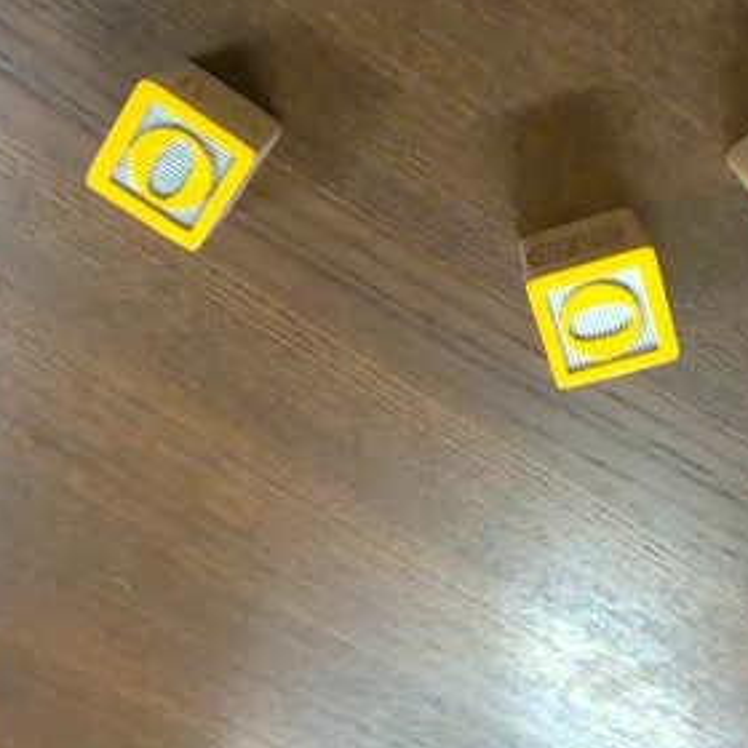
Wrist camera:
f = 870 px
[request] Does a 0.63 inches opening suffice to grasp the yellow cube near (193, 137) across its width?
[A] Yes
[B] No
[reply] B
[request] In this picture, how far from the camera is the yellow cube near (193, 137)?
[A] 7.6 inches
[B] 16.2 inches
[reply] A
